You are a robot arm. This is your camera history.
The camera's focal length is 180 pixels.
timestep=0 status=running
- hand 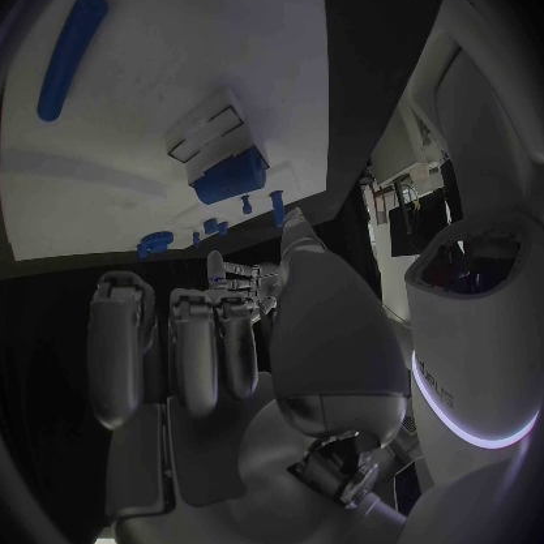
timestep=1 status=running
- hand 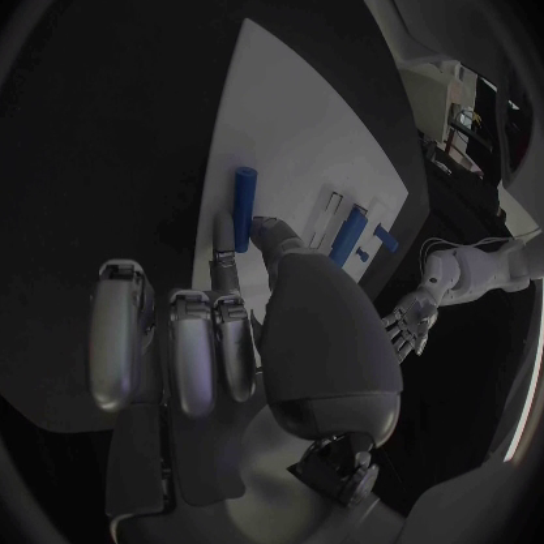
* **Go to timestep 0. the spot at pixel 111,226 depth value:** 158 mm
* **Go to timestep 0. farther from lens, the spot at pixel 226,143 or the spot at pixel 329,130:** the spot at pixel 329,130
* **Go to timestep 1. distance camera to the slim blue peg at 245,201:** 117 mm
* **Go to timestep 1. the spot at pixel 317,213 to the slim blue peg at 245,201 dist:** 85 mm
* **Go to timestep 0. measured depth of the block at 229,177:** 130 mm
